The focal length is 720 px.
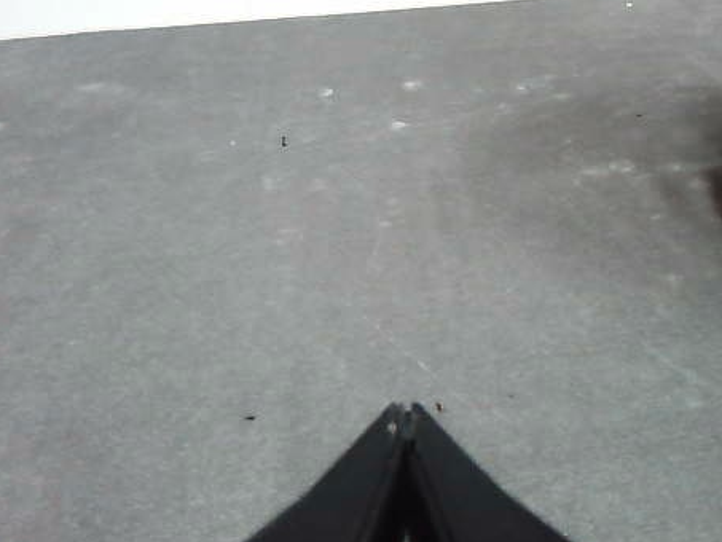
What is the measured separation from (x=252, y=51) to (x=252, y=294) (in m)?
0.356

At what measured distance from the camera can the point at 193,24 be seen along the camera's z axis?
711 millimetres

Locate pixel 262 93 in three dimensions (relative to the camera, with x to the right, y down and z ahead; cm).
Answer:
(-7.4, -13.4, 55.2)

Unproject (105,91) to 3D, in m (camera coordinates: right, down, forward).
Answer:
(-0.196, -0.139, 0.577)

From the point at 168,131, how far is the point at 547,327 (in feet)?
1.029

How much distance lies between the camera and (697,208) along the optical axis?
0.370 m

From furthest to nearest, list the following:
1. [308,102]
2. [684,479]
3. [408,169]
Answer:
1. [308,102]
2. [408,169]
3. [684,479]

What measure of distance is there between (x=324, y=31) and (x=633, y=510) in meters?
0.543

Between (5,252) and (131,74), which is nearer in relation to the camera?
(5,252)

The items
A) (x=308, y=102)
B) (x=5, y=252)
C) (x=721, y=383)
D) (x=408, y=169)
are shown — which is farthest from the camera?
(x=308, y=102)

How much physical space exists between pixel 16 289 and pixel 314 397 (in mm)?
172

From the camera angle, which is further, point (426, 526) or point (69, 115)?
point (69, 115)

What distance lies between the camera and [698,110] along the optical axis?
0.465 metres

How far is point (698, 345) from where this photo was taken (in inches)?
11.29

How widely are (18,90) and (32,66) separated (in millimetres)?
60

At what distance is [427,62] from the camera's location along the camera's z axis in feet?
1.897

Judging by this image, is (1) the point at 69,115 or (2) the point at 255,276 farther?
(1) the point at 69,115

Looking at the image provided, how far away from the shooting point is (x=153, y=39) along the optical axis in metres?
0.686

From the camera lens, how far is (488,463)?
0.249 meters

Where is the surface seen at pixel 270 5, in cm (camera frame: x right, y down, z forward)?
(-8.8, -25.9, 71.8)

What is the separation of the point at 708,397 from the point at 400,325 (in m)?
0.125

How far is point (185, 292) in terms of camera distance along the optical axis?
0.348 m

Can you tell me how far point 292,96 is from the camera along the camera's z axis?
1.776ft
